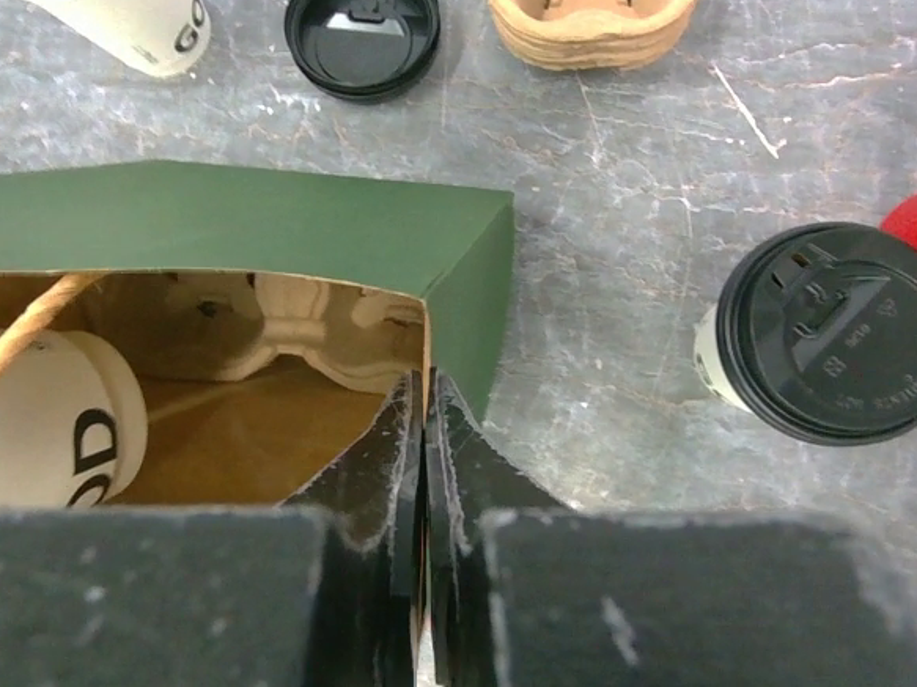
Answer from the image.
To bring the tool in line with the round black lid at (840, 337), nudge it right.
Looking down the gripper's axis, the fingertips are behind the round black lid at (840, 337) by 7.6 centimetres.
